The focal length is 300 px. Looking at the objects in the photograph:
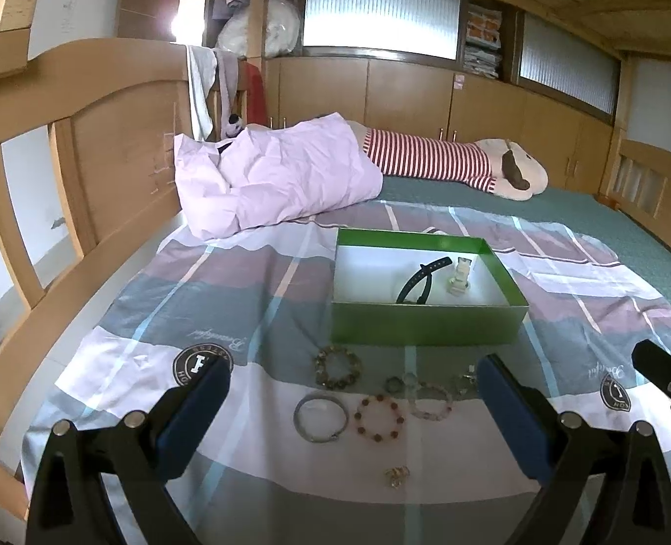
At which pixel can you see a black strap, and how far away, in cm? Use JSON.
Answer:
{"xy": [417, 278], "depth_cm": 42.6}

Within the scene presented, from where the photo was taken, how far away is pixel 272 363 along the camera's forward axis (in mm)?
365

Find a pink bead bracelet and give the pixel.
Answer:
(430, 401)

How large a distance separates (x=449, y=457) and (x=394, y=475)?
2.48 inches

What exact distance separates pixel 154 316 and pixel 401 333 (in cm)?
37.7

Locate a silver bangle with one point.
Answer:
[321, 419]

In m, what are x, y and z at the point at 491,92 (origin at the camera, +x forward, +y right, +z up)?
(1.075, 0.706, 0.833)

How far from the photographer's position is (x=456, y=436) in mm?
280

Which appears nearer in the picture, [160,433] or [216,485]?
[160,433]

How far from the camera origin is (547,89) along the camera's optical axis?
1.039 meters

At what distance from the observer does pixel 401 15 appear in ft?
3.219

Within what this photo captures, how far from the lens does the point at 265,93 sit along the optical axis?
1157 millimetres

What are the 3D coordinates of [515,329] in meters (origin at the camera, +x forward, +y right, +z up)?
(0.377, 0.259, -0.084)

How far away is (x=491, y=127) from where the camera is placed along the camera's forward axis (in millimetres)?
1168

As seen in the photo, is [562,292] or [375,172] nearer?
[562,292]

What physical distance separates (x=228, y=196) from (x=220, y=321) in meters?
0.308

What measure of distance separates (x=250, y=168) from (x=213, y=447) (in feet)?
2.007

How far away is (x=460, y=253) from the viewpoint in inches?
21.17

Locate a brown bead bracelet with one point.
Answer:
(337, 367)

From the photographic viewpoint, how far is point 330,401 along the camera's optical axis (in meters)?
0.323

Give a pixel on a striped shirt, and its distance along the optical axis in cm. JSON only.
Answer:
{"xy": [451, 160], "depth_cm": 104.8}

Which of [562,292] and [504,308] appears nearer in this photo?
[504,308]

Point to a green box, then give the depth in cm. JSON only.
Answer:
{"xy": [422, 324], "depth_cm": 37.4}
